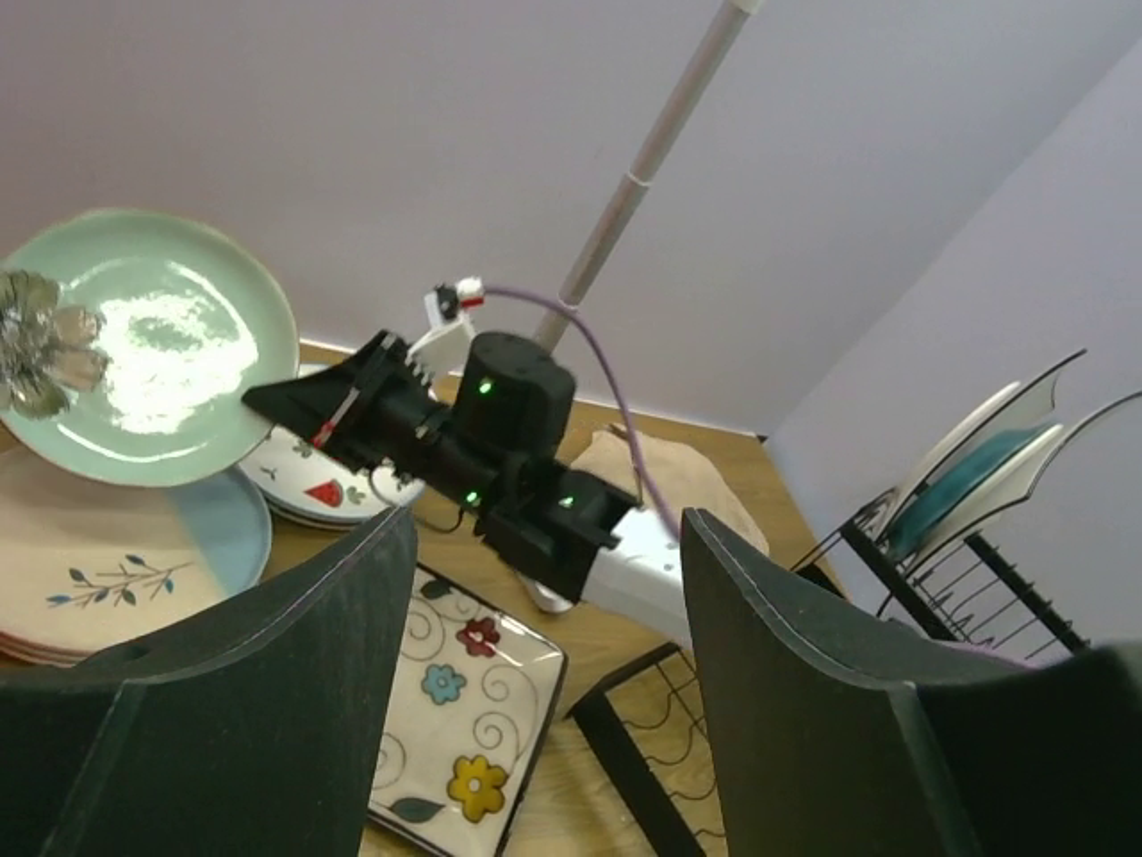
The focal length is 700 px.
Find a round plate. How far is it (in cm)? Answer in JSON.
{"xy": [200, 329], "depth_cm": 51.9}
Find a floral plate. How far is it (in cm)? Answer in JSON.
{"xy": [477, 679], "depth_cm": 60.1}
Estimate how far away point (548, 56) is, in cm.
65.9
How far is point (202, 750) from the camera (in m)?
0.066
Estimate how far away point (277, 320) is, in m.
0.530
